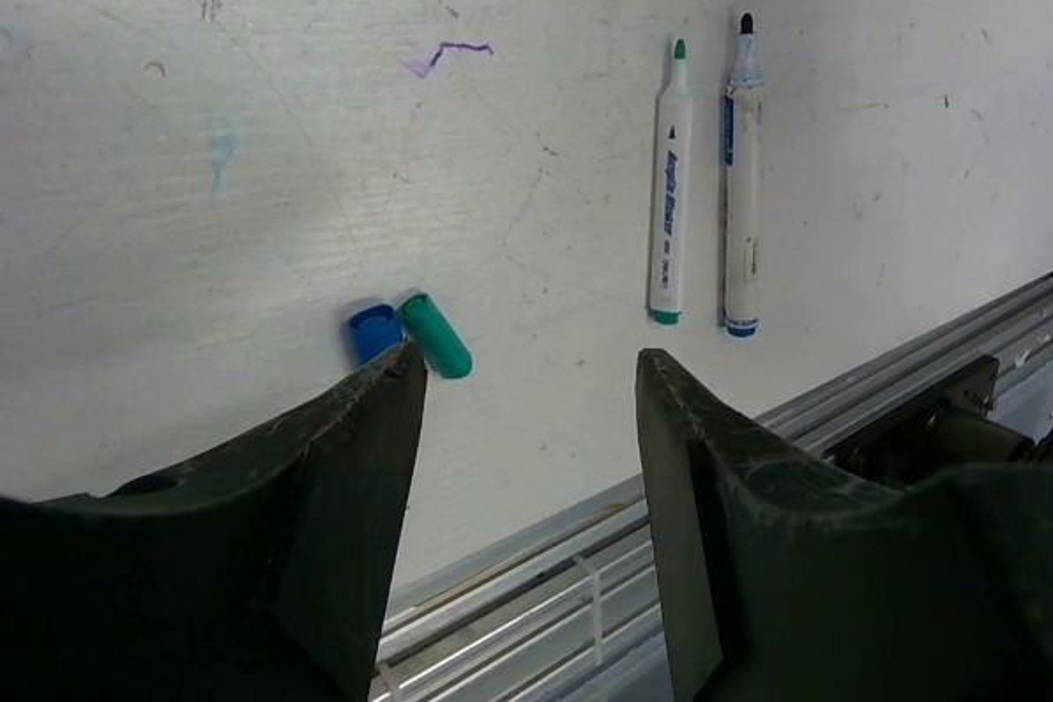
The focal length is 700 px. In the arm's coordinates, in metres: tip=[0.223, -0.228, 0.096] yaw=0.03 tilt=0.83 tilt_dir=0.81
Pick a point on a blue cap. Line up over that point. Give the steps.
Blue cap: at (375, 329)
Spot straight below the gripper: (367, 267)
Error right in the picture ≈ -0.004 m
Error up in the picture ≈ -0.017 m
Picture right, in the arm's axes = (cos(yaw), sin(yaw)) = (cos(0.03), sin(0.03)) = (1.000, 0.030)
Picture up, in the arm's axes = (-sin(yaw), cos(yaw)) = (-0.030, 1.000)
Move = error right * picture right + error up * picture up = -0.004 * (1.000, 0.030) + (-0.017) * (-0.030, 1.000) = (-0.003, -0.017) m
Target = tip + move = (0.223, -0.228) + (-0.003, -0.017) = (0.220, -0.245) m
Distance to move = sqrt((-0.003)^2 + (-0.017)^2) = 0.017 m
Lined up already (within 0.02 m)? 0.017 < 0.02, so yes
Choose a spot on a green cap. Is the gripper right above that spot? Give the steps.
Green cap: at (446, 352)
Spot straight below the gripper: (367, 267)
Error right in the picture ≈ 0.020 m
Error up in the picture ≈ -0.031 m
Picture right, in the arm's axes = (cos(yaw), sin(yaw)) = (cos(0.03), sin(0.03)) = (1.000, 0.030)
Picture up, in the arm's axes = (-sin(yaw), cos(yaw)) = (-0.030, 1.000)
Move = error right * picture right + error up * picture up = 0.020 * (1.000, 0.030) + (-0.031) * (-0.030, 1.000) = (0.021, -0.030) m
Target = tip + move = (0.223, -0.228) + (0.021, -0.030) = (0.244, -0.258) m
Distance to move = sqrt(0.021^2 + (-0.030)^2) = 0.037 m
Lined up (within 0.02 m)? 0.037 >= 0.02, so no
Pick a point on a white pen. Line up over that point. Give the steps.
White pen: at (748, 82)
Spot straight below the gripper: (367, 267)
Error right in the picture ≈ 0.154 m
Error up in the picture ≈ 0.049 m
Picture right, in the arm's axes = (cos(yaw), sin(yaw)) = (cos(0.03), sin(0.03)) = (1.000, 0.030)
Picture up, in the arm's axes = (-sin(yaw), cos(yaw)) = (-0.030, 1.000)
Move = error right * picture right + error up * picture up = 0.154 * (1.000, 0.030) + 0.049 * (-0.030, 1.000) = (0.153, 0.054) m
Target = tip + move = (0.223, -0.228) + (0.153, 0.054) = (0.376, -0.174) m
Distance to move = sqrt(0.153^2 + 0.054^2) = 0.162 m
Lined up already (within 0.02 m)? 0.162 >= 0.02, so no
